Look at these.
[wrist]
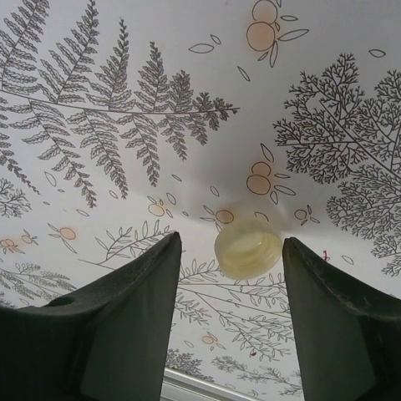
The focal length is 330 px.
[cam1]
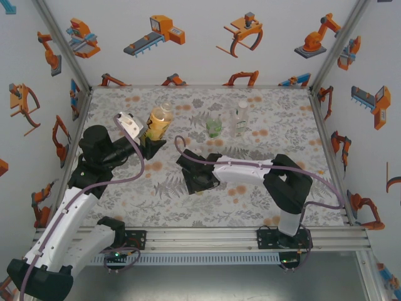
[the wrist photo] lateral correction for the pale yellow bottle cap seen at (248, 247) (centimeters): 0.8 right
